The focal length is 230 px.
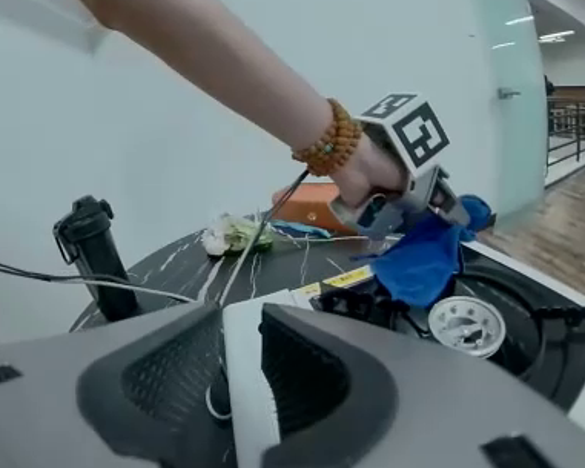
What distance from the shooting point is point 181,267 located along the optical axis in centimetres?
48.7

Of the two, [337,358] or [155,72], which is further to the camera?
[155,72]

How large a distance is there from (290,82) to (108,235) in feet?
1.17

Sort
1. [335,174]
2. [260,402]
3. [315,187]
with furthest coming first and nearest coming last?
1. [315,187]
2. [335,174]
3. [260,402]

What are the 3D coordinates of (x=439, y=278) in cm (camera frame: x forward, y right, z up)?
(23.7, 15.6, -5.0)

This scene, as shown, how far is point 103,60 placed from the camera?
696 mm

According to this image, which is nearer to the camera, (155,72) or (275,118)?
(275,118)

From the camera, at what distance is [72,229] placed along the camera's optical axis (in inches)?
9.81

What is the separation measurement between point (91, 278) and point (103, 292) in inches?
1.30

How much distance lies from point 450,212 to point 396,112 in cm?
13.6

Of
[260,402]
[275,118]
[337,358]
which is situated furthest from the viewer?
[275,118]

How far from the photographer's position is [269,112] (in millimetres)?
191

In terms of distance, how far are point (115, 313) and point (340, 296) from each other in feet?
1.23

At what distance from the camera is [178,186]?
38.31 inches

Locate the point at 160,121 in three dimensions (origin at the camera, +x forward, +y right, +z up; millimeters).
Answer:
(863, -597, 510)

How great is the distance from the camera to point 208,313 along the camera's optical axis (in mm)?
94

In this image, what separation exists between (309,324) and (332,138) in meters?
0.18

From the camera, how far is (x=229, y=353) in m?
0.20

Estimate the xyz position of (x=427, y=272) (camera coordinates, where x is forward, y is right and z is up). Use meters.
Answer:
(0.249, 0.148, -0.044)

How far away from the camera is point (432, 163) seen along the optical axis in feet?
0.73

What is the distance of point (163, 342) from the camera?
65 mm

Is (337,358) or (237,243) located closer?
(337,358)

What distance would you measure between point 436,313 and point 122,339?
23.8cm
